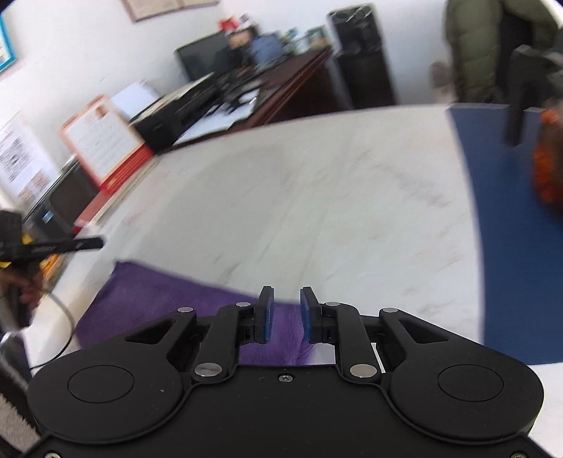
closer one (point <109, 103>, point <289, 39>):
point <109, 103>
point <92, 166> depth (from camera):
52.2 centimetres
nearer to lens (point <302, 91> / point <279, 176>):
point <279, 176>
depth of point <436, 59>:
117.7 centimetres
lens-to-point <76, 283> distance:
40.9 centimetres
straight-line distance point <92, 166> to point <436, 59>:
182.2 centimetres
